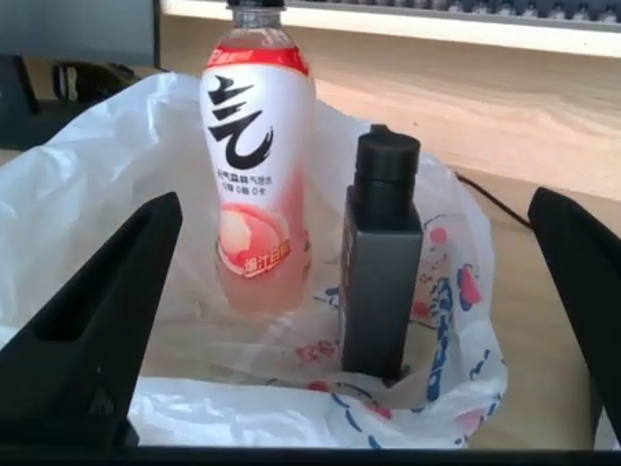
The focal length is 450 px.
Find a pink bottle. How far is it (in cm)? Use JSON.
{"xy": [255, 169], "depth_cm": 26.0}
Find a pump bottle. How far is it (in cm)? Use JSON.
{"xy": [379, 263], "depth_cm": 23.5}
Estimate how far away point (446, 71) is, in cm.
52.5
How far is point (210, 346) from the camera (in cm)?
26.9
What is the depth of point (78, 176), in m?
0.203
